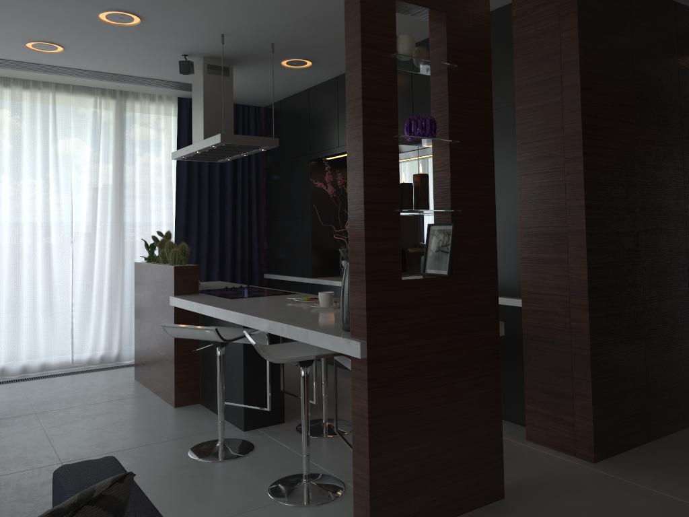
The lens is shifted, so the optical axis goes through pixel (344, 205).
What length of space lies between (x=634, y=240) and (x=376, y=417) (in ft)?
6.19

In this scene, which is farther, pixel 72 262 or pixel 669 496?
pixel 72 262

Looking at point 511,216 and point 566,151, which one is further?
point 511,216

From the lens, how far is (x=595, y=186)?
3.08 metres

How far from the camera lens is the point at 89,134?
5.53 metres

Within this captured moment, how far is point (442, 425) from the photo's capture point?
2410mm

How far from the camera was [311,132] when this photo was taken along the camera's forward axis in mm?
5555

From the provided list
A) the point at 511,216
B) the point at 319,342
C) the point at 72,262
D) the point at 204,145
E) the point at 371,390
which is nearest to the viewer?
the point at 371,390

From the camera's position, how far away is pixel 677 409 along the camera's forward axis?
3412mm

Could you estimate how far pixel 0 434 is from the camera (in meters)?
3.56

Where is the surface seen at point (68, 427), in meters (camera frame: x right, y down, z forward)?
(-1.70, 1.37, 3.67)

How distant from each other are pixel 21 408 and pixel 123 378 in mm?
922

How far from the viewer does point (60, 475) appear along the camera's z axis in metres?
1.67

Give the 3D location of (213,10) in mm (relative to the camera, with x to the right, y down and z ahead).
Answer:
(-806, -1200, 3659)

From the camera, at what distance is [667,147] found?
11.5ft

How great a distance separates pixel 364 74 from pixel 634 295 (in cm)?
203

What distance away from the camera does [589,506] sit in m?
2.50

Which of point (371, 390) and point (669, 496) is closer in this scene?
point (371, 390)

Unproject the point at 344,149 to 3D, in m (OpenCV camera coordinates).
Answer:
(0.00, -0.48, 5.09)

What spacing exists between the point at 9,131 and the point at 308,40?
9.36ft

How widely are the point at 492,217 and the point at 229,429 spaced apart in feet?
6.89

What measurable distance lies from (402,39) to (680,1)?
7.59 ft

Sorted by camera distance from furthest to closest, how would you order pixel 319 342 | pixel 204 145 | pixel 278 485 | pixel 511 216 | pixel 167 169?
1. pixel 167 169
2. pixel 204 145
3. pixel 511 216
4. pixel 278 485
5. pixel 319 342
